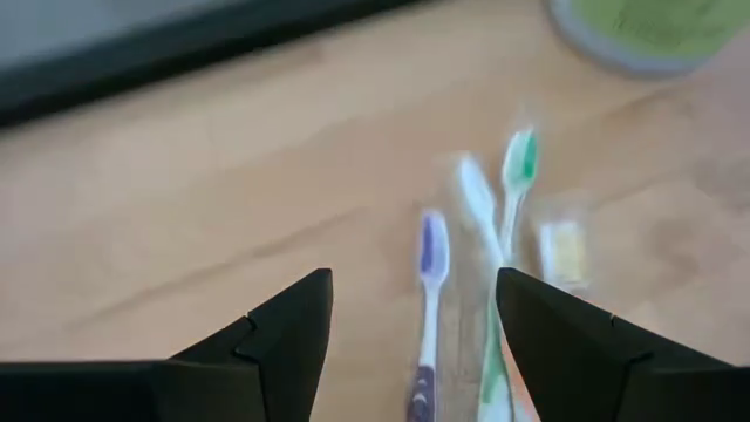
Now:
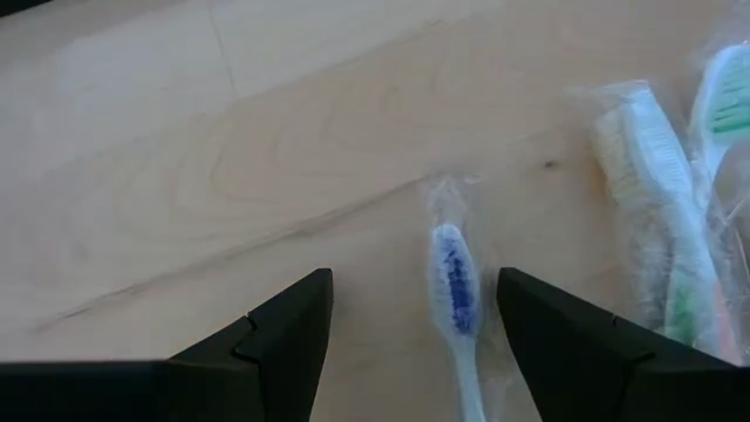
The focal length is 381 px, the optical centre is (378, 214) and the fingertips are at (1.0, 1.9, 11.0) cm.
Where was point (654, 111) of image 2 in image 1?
[474, 170]
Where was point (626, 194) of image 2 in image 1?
[460, 221]
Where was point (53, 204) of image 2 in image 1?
[87, 238]
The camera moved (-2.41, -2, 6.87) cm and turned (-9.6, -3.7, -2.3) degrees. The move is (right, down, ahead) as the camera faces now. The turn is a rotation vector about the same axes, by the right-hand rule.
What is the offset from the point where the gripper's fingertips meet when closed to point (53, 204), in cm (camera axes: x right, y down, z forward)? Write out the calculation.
In image 1: (87, 238)
Lens distortion: small
With the camera's turn undone = (87, 238) rotated by (9.6, 3.7, 2.3) degrees = (123, 164)
Shift in x = 123 - 53 = 70 px
Pixels from centre = 123 - 378 = -255 px
Depth = (focal length * move right - pixels from centre * move ahead) / shift = (381 * (-2.41) - (-255) * 6.87) / 70 = (-918.21 - (-1751.85)) / 70 = 833.64 / 70 = 11.9 cm
Right of the camera = (x - centre x) * depth / focal length = (53 - 378) * 11.9 / 381 = -10.2 cm
Down from the camera = (y - centre y) * depth / focal length = (204 - 214) * 11.9 / 381 = -0.3 cm
Offset = (right, down, depth) - fingertips = (-10.2, -0.3, 11.9) - (1.0, 1.9, 11.0) = (-11.2, -2.2, 0.9) cm
Would closing now pinch that exact spot? no
